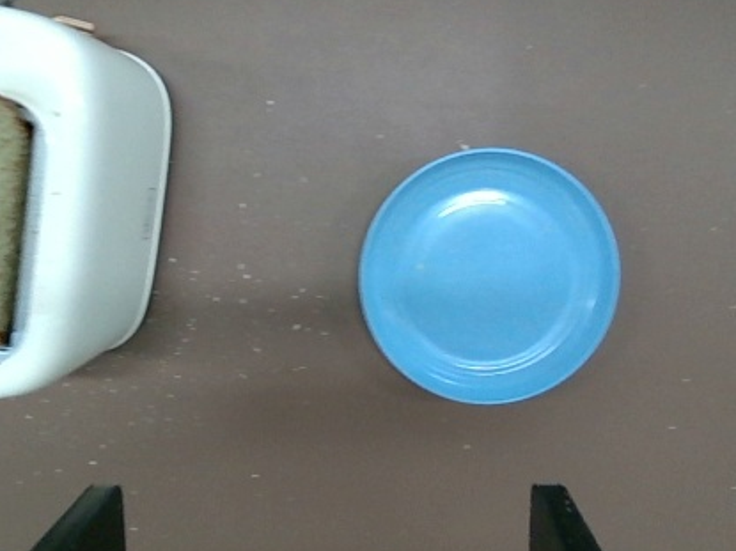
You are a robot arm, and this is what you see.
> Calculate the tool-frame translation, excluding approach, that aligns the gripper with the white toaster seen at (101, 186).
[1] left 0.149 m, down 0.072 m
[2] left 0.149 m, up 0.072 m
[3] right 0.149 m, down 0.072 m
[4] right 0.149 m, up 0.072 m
2
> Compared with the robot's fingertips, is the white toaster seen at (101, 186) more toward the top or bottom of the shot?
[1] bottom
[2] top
2
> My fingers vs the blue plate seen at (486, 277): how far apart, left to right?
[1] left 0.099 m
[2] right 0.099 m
2
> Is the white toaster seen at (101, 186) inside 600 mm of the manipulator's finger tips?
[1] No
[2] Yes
2
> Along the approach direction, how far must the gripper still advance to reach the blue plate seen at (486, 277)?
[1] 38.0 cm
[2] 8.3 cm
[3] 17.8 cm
1
